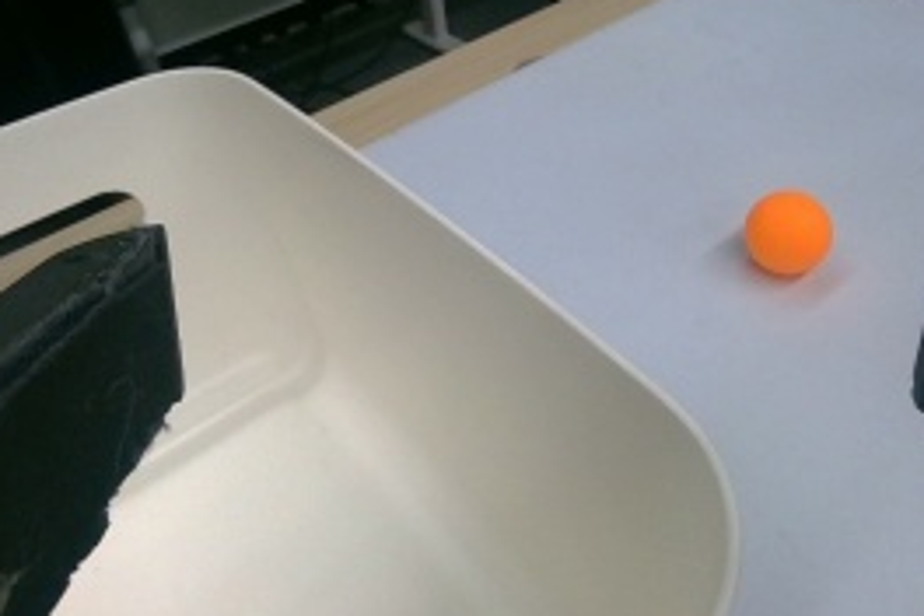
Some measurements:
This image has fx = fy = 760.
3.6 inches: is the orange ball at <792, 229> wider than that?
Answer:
nope
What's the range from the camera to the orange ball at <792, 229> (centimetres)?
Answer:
35.4 centimetres
